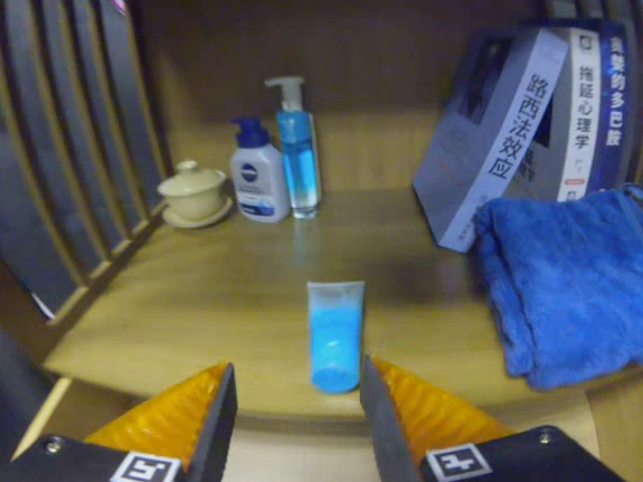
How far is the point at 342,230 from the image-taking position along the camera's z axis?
0.410 metres

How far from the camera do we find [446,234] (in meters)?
0.343

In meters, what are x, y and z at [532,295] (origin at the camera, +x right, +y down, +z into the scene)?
(0.136, 0.041, 0.206)

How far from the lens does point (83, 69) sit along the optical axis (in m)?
0.276

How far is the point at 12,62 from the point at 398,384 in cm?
37.4

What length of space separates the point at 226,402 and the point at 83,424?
0.780 feet

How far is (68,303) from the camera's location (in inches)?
10.92

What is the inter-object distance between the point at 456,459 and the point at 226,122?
19.17 inches

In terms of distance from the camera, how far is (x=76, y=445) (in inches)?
2.35

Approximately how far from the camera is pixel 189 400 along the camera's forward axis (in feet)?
0.345

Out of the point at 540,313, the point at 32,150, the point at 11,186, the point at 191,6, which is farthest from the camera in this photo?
the point at 11,186

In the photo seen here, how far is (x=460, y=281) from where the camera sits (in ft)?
1.019

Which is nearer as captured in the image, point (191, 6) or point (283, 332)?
point (283, 332)

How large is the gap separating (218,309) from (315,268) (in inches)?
4.02

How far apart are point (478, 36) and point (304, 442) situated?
0.533 meters

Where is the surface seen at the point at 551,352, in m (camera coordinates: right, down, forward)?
(0.137, 0.076, 0.176)

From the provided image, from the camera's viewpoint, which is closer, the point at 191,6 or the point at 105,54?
the point at 105,54

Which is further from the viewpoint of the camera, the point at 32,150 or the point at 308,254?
the point at 308,254

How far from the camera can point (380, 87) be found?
419mm

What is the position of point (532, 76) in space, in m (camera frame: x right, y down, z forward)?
(0.180, -0.154, 0.239)

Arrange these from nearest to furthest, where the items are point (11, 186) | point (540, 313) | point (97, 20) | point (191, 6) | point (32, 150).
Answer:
point (540, 313), point (32, 150), point (97, 20), point (191, 6), point (11, 186)

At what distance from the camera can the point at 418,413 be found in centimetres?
9.8

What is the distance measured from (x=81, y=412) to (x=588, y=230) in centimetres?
46.1
